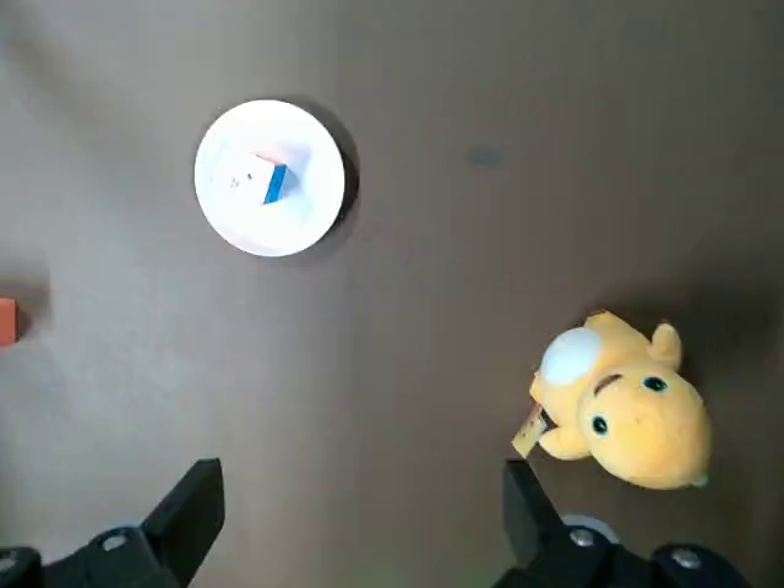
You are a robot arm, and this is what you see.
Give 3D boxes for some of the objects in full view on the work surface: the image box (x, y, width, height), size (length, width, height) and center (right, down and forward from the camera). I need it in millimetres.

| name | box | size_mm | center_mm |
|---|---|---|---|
| yellow plush toy | [513, 311, 197, 178] | [185, 117, 229] | [223, 118, 503] |
| white round plate | [195, 100, 150, 157] | [181, 178, 51] | [-149, -136, 564] |

